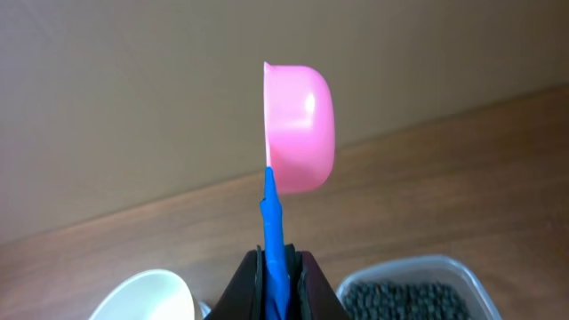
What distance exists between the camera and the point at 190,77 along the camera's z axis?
47.7 cm

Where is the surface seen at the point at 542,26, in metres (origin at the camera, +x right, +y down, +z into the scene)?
(0.427, -0.218, 0.467)

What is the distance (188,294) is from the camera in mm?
366

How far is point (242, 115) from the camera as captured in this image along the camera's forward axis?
53.6cm

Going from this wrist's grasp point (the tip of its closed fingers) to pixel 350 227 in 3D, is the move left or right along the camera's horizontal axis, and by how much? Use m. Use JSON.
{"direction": "right", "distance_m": 0.115}

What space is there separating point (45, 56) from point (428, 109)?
664mm

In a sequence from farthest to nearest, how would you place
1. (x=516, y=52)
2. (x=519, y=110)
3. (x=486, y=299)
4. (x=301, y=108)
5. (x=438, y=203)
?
(x=519, y=110)
(x=516, y=52)
(x=438, y=203)
(x=486, y=299)
(x=301, y=108)

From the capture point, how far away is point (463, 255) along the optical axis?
1.294ft

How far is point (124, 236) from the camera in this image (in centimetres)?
62.2

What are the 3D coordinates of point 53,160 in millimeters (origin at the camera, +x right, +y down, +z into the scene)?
(-455, 2, 570)

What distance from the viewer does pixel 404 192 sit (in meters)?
0.490

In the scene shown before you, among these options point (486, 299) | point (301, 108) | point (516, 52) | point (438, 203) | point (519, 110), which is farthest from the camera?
point (519, 110)

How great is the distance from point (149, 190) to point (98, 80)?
273 millimetres

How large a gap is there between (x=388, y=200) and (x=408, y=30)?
27.7 centimetres

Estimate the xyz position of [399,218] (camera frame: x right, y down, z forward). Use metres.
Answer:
(0.190, 0.094, 0.461)

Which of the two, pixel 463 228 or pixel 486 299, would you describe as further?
pixel 463 228

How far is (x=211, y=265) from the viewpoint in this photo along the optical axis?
507 millimetres

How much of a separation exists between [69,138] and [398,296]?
60.9 cm

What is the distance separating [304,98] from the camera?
4.96 inches

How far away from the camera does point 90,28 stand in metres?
0.413

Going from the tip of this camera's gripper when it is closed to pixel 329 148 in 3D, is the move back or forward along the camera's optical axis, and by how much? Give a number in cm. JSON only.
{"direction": "forward", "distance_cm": 3.5}

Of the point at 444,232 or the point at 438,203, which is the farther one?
the point at 438,203

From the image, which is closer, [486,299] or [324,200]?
[486,299]

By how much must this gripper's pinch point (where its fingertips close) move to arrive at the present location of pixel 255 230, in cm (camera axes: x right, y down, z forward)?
(-4.7, 9.6, 43.4)

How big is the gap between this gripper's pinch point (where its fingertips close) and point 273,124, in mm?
58

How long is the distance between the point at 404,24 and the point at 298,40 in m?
0.167

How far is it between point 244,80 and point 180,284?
328mm
